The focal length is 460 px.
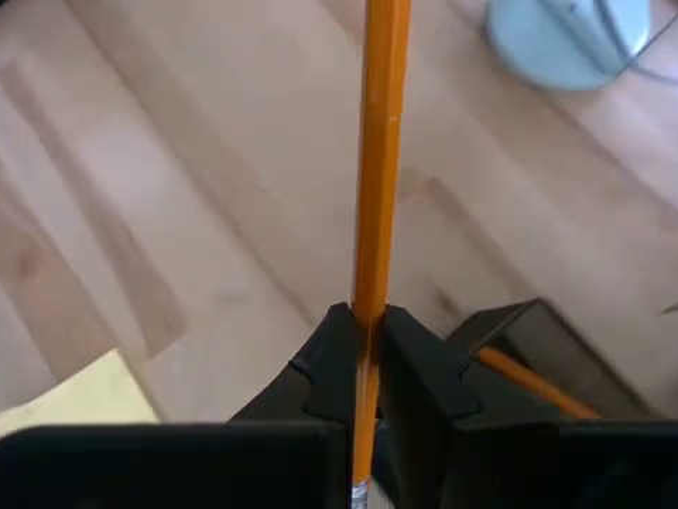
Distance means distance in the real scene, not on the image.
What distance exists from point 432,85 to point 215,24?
0.522 feet

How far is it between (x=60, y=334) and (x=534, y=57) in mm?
352

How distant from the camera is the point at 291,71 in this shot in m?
0.31

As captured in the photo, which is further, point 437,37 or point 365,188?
point 437,37

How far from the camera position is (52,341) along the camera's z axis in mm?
282

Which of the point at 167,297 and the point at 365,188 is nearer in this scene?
the point at 365,188

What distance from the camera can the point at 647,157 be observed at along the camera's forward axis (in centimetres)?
29.5

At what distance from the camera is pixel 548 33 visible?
0.987 feet

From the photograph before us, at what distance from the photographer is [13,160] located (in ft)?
1.00

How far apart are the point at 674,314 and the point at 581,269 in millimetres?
59

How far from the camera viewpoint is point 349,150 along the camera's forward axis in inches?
11.87

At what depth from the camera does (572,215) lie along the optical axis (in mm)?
289

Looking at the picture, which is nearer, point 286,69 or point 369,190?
point 369,190

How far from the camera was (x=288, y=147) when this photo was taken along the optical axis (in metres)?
0.30

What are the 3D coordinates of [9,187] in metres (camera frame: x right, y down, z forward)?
(-0.222, -0.045, 0.302)

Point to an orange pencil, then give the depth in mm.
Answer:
(379, 157), 88 mm

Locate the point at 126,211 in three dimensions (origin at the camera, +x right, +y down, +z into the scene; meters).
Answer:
(-0.139, -0.028, 0.297)

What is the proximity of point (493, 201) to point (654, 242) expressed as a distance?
0.10m
